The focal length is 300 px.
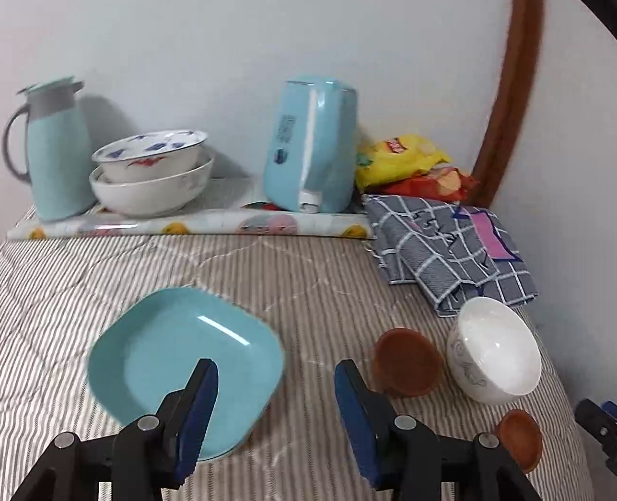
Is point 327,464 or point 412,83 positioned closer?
point 327,464

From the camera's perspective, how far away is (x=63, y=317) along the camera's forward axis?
24.3 cm

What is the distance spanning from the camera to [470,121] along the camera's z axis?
549 mm

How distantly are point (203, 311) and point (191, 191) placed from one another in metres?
0.20

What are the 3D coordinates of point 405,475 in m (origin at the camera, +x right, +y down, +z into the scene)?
(0.025, 0.051, 0.051)

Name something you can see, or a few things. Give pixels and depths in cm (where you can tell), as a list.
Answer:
- blue kettle (310,145)
- light blue thermos jug (53,150): 30.8 cm
- white bowl (494,349): 28.3 cm
- folded checked cloth (449,251)
- teal square plate (185,356): 22.9 cm

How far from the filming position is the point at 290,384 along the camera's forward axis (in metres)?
0.24

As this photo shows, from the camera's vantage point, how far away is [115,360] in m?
0.20

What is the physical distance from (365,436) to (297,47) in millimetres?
541

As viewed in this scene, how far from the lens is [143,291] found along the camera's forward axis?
0.30 meters

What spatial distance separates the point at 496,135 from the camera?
0.54m

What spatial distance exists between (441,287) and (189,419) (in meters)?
0.30

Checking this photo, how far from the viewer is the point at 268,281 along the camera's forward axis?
0.34 meters

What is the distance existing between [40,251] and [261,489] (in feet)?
1.47

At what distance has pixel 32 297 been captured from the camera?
24.9cm

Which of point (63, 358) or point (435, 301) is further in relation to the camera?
point (435, 301)

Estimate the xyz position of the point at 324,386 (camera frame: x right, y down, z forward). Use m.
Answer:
(0.017, 0.122, 0.247)

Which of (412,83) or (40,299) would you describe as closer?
(40,299)
